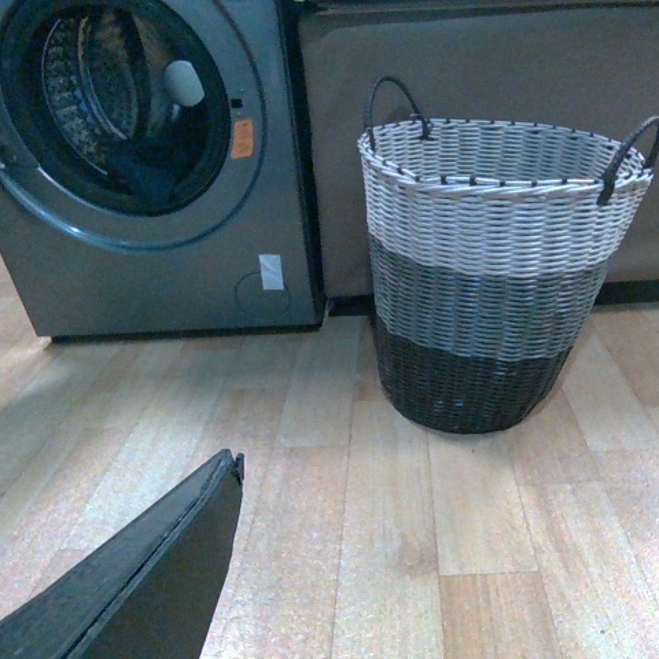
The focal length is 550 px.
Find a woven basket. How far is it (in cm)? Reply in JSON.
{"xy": [501, 218], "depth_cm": 68.7}
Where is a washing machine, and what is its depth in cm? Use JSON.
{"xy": [207, 227], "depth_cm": 96.8}
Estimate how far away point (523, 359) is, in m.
0.783
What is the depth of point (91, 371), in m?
1.027
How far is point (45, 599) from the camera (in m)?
0.066
